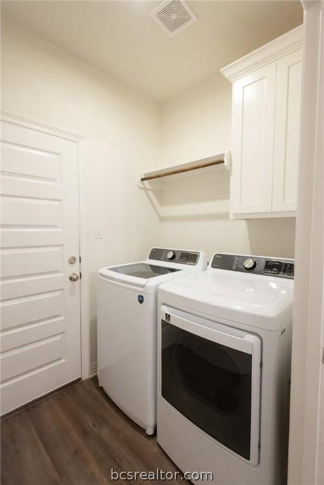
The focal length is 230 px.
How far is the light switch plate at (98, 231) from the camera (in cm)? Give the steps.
Opposite edges: (97, 224), (97, 239)
Real size ≈ 14.0 cm
Apparent size = 239 - 224 = 15 px
Depth = focal length · real size / apparent size = 230 · 14.0 / 15 = 214.7 cm
